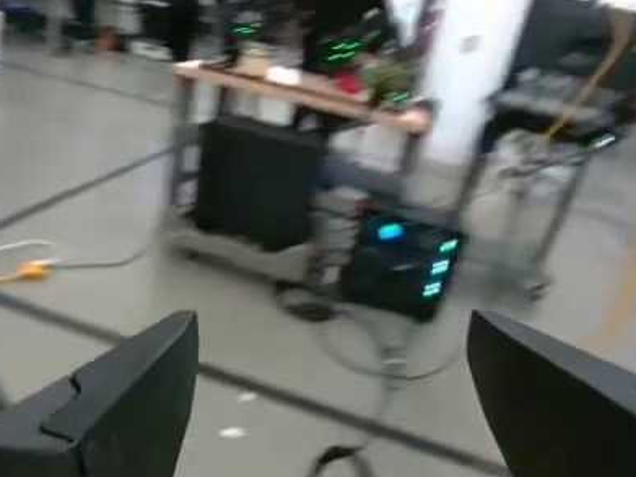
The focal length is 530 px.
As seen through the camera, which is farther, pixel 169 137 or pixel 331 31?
pixel 169 137

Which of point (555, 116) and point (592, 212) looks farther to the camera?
point (592, 212)

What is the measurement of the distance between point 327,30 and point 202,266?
147.4 centimetres

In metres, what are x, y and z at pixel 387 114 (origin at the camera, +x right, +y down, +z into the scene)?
(0.309, -0.555, 2.380)

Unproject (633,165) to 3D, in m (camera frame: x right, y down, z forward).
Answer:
(3.212, -0.750, 5.570)

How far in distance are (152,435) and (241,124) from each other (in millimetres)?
2316

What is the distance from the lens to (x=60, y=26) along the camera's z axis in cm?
588.1

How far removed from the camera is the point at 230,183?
240.1 centimetres

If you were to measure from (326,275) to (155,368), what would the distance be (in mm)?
2474

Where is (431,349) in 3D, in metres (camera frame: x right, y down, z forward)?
(0.481, 0.471, 2.274)

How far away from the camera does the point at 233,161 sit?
2356 millimetres

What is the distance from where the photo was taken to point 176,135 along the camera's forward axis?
2.702m

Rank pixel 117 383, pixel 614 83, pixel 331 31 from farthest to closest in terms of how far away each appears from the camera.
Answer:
pixel 331 31, pixel 614 83, pixel 117 383

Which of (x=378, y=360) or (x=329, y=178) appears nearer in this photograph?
(x=378, y=360)

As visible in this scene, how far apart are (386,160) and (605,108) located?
101.0 cm

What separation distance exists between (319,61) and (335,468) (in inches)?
81.59

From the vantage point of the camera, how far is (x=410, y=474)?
1.615 m

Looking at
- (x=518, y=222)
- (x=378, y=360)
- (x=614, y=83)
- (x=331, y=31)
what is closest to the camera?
(x=378, y=360)

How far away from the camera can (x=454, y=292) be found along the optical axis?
2.797 m

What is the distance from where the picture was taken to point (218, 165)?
2.383m

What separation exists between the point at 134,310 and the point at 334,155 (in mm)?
1162

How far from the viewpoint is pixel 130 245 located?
2525 mm

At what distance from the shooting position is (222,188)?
7.946 feet
